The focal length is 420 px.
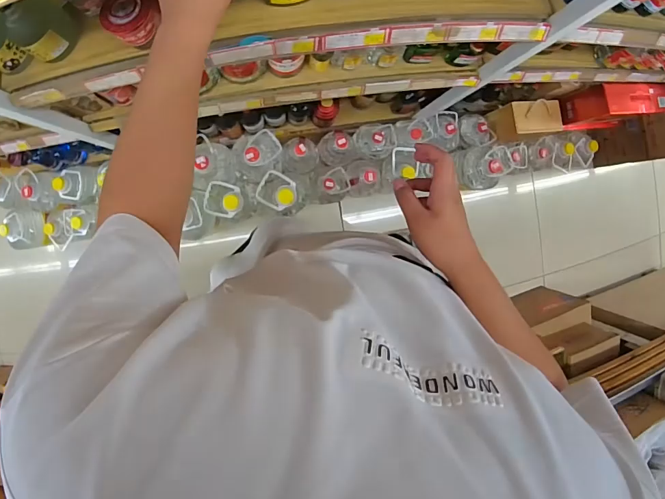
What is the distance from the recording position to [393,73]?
2.711 ft

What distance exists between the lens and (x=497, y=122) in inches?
50.04

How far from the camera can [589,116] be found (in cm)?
117.0

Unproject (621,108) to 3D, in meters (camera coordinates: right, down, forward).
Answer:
(0.911, -0.391, 1.024)

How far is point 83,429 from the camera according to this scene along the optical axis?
0.524 ft

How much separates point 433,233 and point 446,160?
87mm

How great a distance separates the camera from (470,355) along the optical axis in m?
0.301

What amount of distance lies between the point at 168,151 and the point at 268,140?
2.974 feet

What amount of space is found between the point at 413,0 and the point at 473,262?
372mm

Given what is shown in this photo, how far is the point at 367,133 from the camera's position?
51.28 inches

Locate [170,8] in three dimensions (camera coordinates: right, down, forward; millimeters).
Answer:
(-152, -227, 330)

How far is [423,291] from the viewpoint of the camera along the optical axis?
386 mm

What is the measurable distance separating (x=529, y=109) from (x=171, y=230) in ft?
3.952

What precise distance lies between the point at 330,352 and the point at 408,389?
5.4 cm

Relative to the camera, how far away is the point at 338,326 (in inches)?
10.92

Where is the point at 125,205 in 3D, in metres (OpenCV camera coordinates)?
(-0.203, -0.039, 0.376)

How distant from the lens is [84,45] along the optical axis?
1.569 ft
